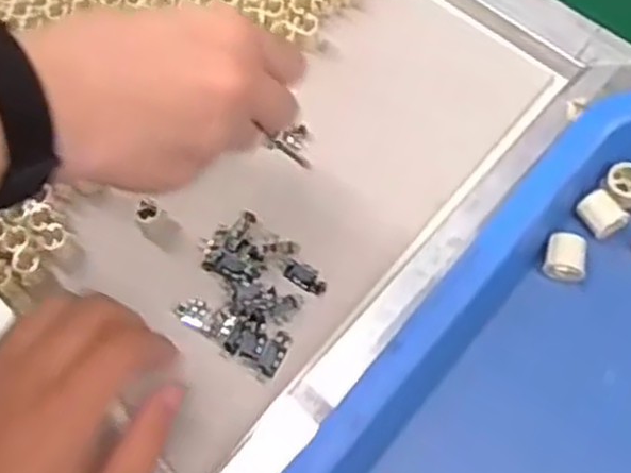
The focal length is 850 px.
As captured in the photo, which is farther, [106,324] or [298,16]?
[298,16]

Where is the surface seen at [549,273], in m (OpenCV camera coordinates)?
(0.116, 0.017, 0.447)

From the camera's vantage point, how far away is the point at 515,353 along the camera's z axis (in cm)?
44.6

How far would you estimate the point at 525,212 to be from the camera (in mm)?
439

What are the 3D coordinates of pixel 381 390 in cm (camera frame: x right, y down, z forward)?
(2.9, 7.0, 40.7)

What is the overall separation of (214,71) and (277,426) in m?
0.190

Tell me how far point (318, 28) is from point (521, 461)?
0.259 metres

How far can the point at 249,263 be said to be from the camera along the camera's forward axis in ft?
1.501

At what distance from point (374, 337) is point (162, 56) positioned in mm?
192

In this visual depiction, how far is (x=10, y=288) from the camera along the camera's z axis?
0.440 meters

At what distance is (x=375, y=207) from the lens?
18.76 inches

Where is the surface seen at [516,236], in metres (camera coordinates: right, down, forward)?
(0.099, -0.002, 0.436)

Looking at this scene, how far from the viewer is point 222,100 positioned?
1.059 feet

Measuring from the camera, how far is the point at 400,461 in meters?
0.432

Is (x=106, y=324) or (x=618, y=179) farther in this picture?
(x=618, y=179)

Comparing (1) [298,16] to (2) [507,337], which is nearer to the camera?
(2) [507,337]

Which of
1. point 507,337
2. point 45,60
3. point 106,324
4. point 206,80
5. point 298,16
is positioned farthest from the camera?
point 298,16

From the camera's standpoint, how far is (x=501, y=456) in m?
0.442

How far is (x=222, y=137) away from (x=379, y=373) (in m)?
0.144

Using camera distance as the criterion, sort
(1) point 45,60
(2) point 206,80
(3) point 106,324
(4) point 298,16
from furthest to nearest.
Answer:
(4) point 298,16 → (3) point 106,324 → (2) point 206,80 → (1) point 45,60

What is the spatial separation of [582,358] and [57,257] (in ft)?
0.905

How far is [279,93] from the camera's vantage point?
0.358 meters

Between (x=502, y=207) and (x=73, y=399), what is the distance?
23.1 centimetres
